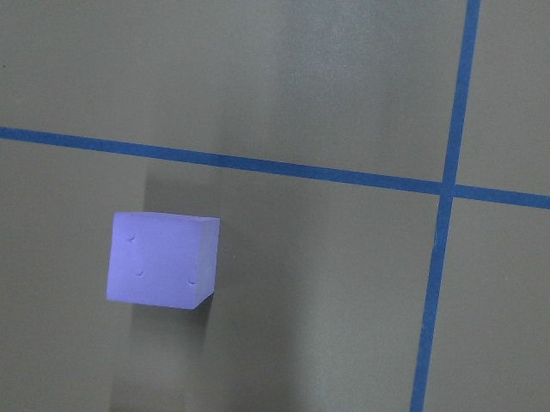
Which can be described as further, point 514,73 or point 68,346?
point 68,346

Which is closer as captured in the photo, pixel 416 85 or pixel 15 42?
pixel 416 85

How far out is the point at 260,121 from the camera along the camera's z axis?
0.325m

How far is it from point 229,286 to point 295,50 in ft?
0.657

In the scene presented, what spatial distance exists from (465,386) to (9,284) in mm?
387

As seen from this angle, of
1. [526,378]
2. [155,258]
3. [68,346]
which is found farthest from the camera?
[68,346]

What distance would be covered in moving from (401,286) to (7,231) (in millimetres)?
335

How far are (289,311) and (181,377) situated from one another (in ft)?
0.346

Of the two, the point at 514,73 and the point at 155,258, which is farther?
the point at 514,73

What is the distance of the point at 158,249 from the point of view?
26.8 centimetres

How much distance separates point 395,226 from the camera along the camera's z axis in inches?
12.44

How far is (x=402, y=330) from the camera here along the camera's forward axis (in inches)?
12.40

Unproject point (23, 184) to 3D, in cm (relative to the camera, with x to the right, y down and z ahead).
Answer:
(-21.6, -1.8, 34.0)

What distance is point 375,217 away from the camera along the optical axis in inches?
12.48

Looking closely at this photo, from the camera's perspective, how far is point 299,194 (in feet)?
1.056

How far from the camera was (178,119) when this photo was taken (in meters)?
0.330

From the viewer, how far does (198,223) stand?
268 millimetres

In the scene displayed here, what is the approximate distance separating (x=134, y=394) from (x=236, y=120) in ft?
0.801

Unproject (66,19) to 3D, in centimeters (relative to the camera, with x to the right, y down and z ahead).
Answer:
(-17.8, -15.9, 33.7)

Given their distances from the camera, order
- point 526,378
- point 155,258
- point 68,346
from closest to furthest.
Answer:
1. point 155,258
2. point 526,378
3. point 68,346

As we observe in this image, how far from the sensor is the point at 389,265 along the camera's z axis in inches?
12.44

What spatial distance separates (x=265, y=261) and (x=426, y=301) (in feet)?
0.431

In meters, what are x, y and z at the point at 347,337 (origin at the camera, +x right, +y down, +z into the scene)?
(0.058, 0.107, 0.318)
